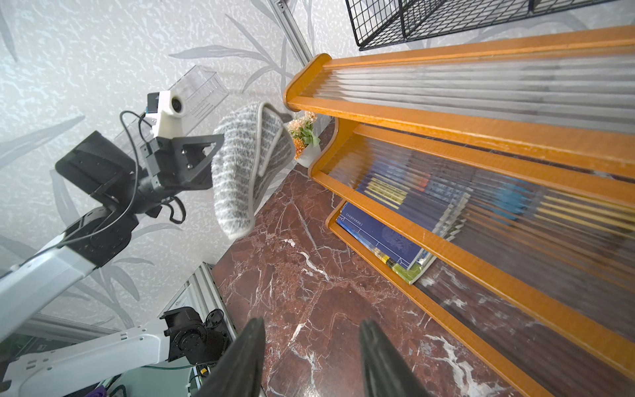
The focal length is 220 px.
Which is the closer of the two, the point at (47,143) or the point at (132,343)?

The point at (132,343).

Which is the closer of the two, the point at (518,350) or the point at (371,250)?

The point at (518,350).

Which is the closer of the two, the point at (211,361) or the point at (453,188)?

The point at (453,188).

